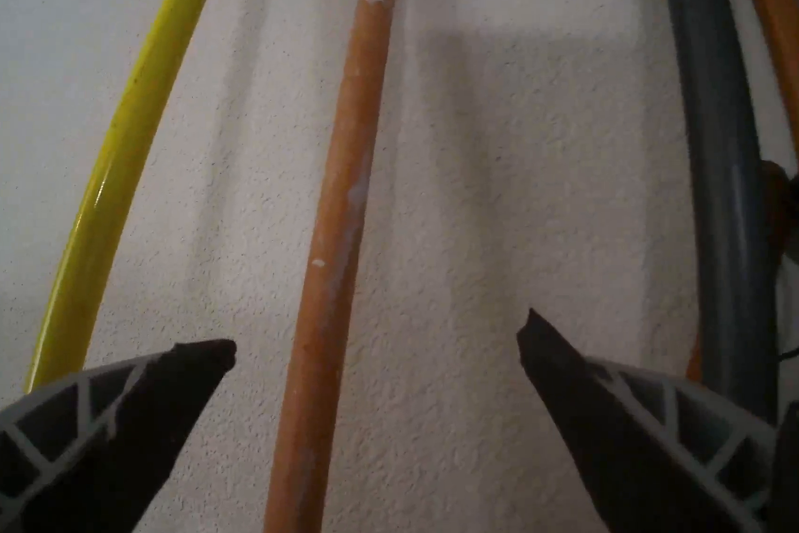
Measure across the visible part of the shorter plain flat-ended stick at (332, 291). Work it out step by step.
True span: about 2.3 cm
Opposite edges: (303, 287), (352, 295)
Apparent span = sqrt((352 - 303)^2 + (295 - 287)^2) = 50 px
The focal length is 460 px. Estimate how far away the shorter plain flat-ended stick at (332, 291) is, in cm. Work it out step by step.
Distance = focal length * true span / apparent span = 460 * 2.3 / 50 = 21.2 cm
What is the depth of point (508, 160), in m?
0.274
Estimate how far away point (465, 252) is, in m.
0.270
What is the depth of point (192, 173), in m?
0.335
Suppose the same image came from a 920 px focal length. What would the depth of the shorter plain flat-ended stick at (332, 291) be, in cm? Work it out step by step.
Distance = focal length * true span / apparent span = 920 * 2.3 / 50 = 42.3 cm
